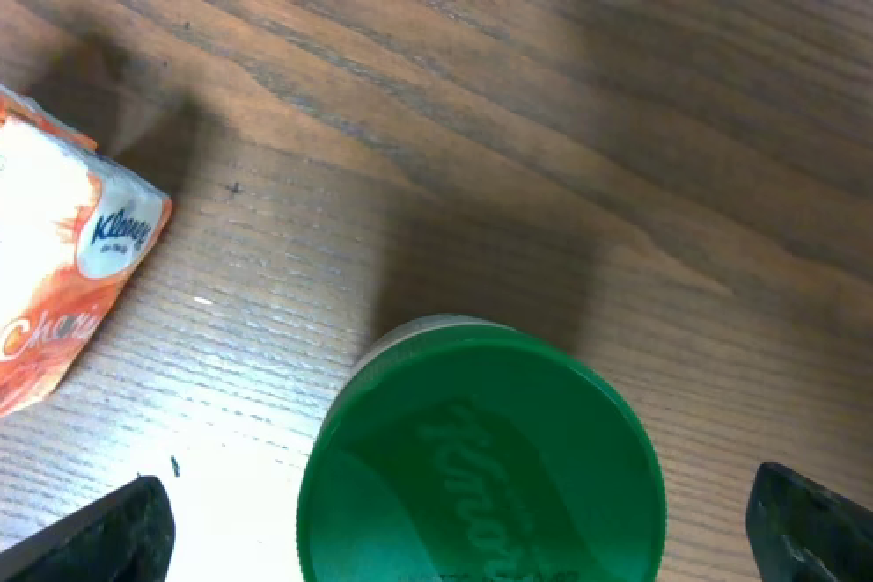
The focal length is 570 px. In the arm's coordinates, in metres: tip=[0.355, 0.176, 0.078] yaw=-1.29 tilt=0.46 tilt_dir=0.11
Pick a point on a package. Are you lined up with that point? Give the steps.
Package: pixel (29, 222)
Where the gripper would land: (447, 523)
Gap right in the image ≈ -0.088 m
Gap up in the image ≈ 0.053 m
Image right, in the arm's axes = (cos(yaw), sin(yaw)) = (cos(-1.29), sin(-1.29)) = (0.277, -0.961)
Image up, in the arm's axes = (-sin(yaw), cos(yaw)) = (0.961, 0.277)
Move = gap right * image right + gap up * image up = -0.088 * (0.277, -0.961) + 0.053 * (0.961, 0.277) = (0.027, 0.099) m
Goal = tip + move = (0.355, 0.176) + (0.027, 0.099) = (0.382, 0.275) m
Distance to move = sqrt(0.027^2 + 0.099^2) = 0.103 m
Lined up (within 0.02 m)? 0.103 >= 0.02, so no
